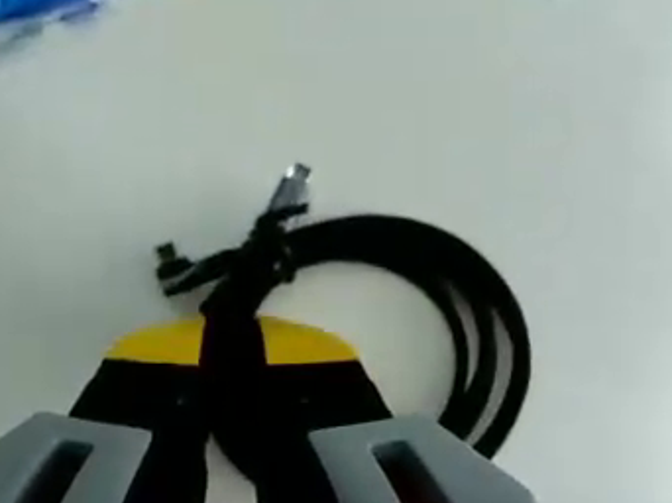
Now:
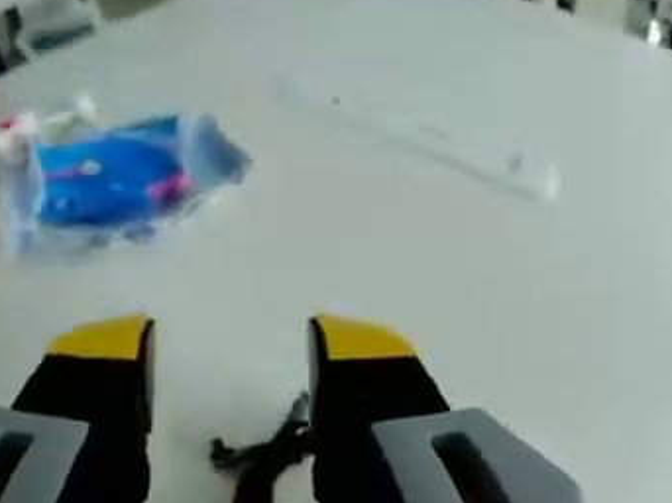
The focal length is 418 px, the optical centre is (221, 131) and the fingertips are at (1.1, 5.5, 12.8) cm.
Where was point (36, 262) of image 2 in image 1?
out of view
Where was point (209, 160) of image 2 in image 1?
out of view
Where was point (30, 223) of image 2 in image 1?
out of view
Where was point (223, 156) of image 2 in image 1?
out of view
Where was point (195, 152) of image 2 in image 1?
out of view
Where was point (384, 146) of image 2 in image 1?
out of view
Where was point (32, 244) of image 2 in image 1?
out of view
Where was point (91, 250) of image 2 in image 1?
[22, 40]
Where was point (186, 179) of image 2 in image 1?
out of view
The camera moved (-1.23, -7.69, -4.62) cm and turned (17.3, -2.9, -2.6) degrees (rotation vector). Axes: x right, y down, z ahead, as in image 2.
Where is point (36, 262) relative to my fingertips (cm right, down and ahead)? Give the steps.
In image 1: out of view, so can't triangulate
Depth ≈ 29.7 cm
Right of the camera ≈ -14.8 cm
Down from the camera ≈ 10.4 cm
From the fingertips = (right, down, depth) - fingertips = (-14.8, 10.4, 29.7) - (1.1, 5.5, 12.8) = (-15.9, 4.9, 16.9) cm
If I closed now, would that point be between the fingertips? no
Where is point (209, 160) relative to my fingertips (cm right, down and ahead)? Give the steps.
In image 1: out of view, so can't triangulate
Depth ≈ 35.0 cm
Right of the camera = (x - centre x) · depth / focal length = (209 - 221) · 35.0 / 418 = -1.0 cm
Down from the camera = (y - centre y) · depth / focal length = (160 - 131) · 35.0 / 418 = 2.4 cm
From the fingertips = (right, down, depth) - fingertips = (-1.0, 2.4, 35.0) - (1.1, 5.5, 12.8) = (-2.1, -3.1, 22.2) cm
If I closed now, would that point be between the fingertips? no
